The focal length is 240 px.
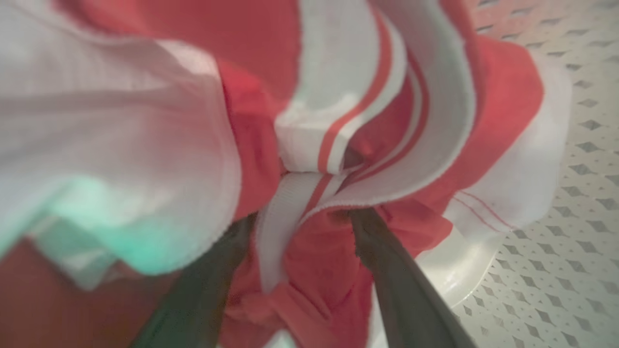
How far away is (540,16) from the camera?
0.15m

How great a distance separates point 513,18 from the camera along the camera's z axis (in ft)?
0.48
